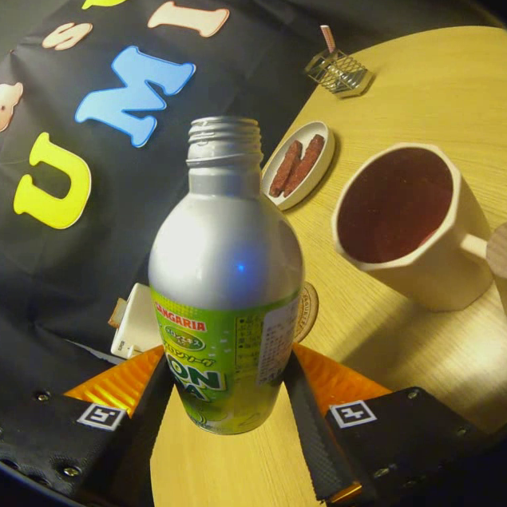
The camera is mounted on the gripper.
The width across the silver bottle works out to 6 cm.
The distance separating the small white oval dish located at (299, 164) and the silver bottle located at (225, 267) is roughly 41 cm.
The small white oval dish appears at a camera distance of 43 cm.
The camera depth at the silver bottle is 8 cm.
